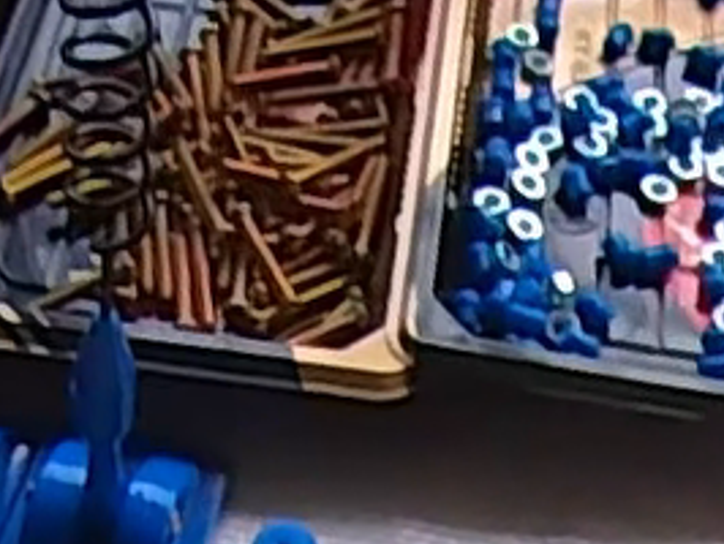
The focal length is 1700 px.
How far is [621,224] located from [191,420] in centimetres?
9.9

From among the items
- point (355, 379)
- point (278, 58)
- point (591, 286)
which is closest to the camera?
point (355, 379)

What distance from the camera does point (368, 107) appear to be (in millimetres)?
362

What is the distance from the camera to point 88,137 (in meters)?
0.356

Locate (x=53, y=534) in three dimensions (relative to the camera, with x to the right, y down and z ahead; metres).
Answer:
(-0.052, 0.044, 0.281)

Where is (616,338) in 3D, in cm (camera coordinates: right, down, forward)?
(4.9, 1.3, 33.0)

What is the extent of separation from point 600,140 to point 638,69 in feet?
0.096

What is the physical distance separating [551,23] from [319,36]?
0.053 metres

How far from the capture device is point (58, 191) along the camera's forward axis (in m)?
0.348

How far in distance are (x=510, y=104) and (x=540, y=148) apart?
0.014 m

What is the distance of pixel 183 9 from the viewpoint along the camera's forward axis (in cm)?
38.2

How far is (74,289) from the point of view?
1.075 ft

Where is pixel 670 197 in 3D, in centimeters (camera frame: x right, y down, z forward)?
(6.3, -1.5, 35.4)

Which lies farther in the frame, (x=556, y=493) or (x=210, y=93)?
(x=210, y=93)

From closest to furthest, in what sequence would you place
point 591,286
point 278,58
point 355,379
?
point 355,379 → point 591,286 → point 278,58

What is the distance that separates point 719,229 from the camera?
34.8 cm

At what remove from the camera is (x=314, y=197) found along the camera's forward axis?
1.113 feet

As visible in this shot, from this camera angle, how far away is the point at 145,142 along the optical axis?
0.353 metres

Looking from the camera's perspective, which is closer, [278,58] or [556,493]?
[556,493]

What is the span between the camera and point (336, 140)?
35.5 centimetres

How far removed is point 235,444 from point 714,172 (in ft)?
0.395

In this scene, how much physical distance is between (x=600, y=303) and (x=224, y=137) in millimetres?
84

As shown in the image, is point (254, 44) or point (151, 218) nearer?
point (151, 218)
